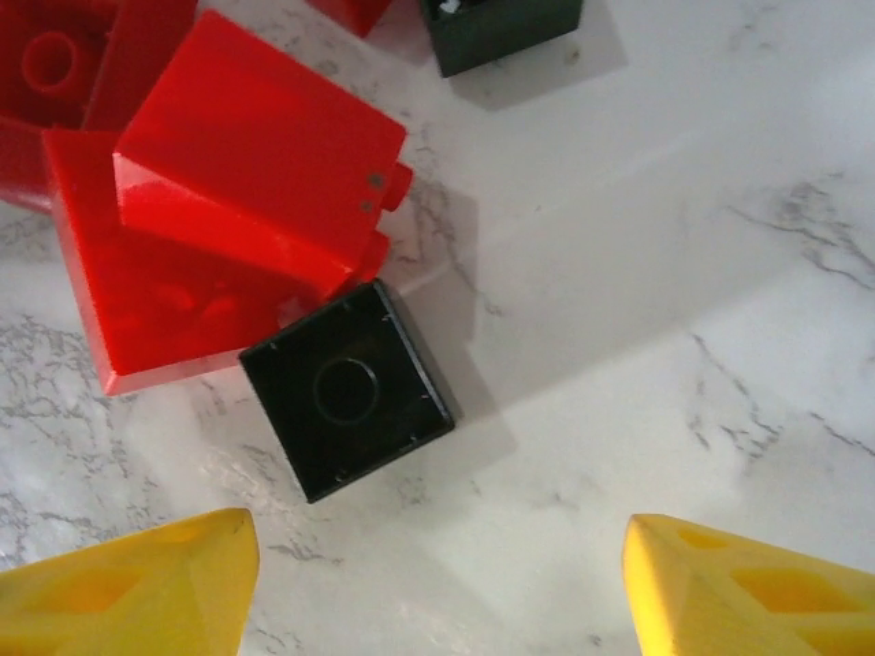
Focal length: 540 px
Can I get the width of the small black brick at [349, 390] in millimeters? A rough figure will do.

30

